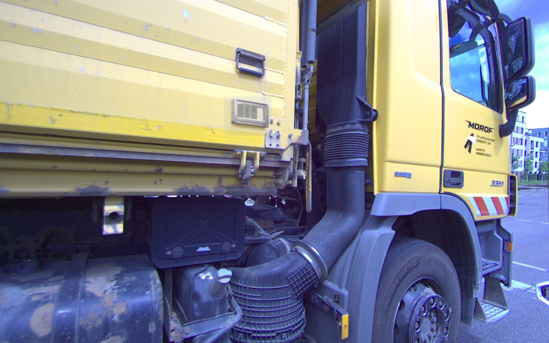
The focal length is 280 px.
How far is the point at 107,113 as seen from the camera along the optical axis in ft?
3.79

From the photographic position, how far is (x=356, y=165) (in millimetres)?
1622

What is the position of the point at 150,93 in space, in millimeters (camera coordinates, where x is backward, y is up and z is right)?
(-1269, 347, -568)

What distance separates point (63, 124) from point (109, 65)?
29 cm

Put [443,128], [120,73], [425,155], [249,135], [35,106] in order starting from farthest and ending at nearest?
[443,128], [425,155], [249,135], [120,73], [35,106]

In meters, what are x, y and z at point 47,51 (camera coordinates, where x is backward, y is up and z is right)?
(-1.03, 0.43, -0.84)

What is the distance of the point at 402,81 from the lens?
5.18ft

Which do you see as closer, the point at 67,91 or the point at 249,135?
the point at 67,91

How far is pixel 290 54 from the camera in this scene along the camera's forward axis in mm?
1203

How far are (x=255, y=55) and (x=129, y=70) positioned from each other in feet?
1.80

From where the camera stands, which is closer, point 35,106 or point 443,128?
point 35,106

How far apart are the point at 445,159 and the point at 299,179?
1.07m

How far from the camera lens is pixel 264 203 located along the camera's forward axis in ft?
10.7

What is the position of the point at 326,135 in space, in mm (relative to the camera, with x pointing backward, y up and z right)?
(-1697, 221, 304)

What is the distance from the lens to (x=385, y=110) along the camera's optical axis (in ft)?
5.43

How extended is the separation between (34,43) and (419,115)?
1.77 metres

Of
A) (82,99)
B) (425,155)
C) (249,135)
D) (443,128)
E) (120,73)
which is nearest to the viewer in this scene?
(82,99)

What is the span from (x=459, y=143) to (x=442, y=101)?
34 cm

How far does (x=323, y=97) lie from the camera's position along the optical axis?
184 centimetres

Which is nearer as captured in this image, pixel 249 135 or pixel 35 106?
pixel 35 106

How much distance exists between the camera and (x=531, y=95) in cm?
206

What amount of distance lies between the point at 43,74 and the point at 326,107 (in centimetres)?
140

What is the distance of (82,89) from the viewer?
1.10 metres
